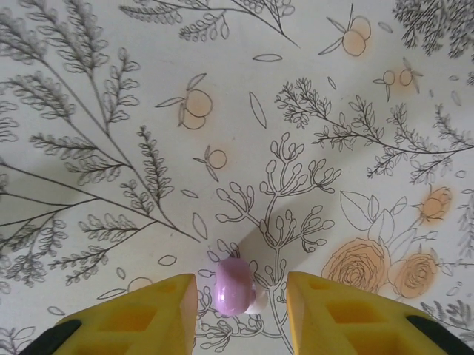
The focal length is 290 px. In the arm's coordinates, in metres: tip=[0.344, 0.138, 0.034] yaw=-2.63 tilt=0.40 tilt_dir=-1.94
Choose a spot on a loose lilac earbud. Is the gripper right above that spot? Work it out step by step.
Loose lilac earbud: pixel (232, 287)
Spot straight below the gripper: (228, 264)
Offset right in the picture ≈ 0.000 m
Offset up in the picture ≈ -0.008 m
Picture right, in the arm's axes = (cos(yaw), sin(yaw)) = (cos(-2.63), sin(-2.63)) = (-0.872, -0.490)
Picture up, in the arm's axes = (-sin(yaw), cos(yaw)) = (0.490, -0.872)
Move = offset right × picture right + offset up × picture up = 0.000 × (-0.872, -0.490) + (-0.008) × (0.490, -0.872) = (-0.004, 0.007) m
Goal = tip + move = (0.344, 0.138) + (-0.004, 0.007) = (0.340, 0.145) m
Distance to move = √((-0.004)² + 0.007²) = 0.008 m
Lined up (within 0.02 m)? 0.008 < 0.02, so yes
